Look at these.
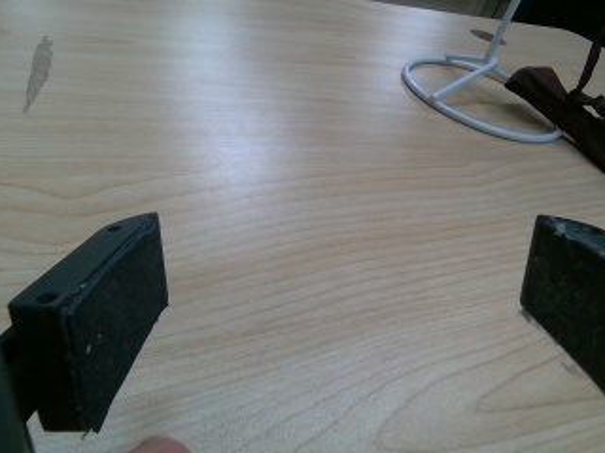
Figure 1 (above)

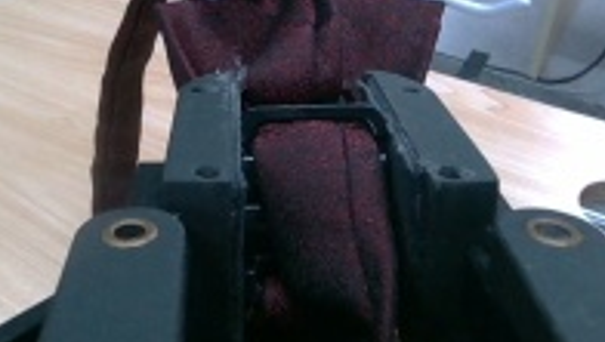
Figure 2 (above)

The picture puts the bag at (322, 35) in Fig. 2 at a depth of 12 cm.
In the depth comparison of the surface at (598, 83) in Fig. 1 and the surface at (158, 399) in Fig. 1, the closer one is the surface at (158, 399) in Fig. 1.
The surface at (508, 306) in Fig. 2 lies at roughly 7 cm from the camera.
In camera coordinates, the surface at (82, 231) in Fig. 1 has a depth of 15 cm.
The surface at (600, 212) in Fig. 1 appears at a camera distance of 25 cm.
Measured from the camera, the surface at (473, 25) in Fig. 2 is 185 cm away.
